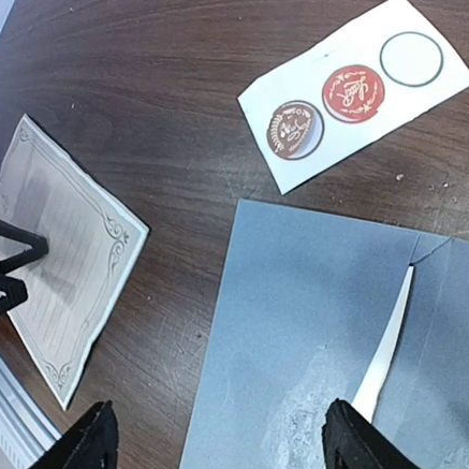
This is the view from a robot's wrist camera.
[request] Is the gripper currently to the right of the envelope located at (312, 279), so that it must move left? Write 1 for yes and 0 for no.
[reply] 0
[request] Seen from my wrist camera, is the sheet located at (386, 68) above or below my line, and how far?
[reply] Measured in the wrist cam image, the sheet located at (386, 68)'s vertical distance from the end effector's aim line is 0.098 meters up.
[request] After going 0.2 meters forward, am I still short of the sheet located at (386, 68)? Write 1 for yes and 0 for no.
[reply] 0
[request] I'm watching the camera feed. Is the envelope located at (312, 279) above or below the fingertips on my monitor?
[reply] In the picture, the envelope located at (312, 279) is above the fingertips.
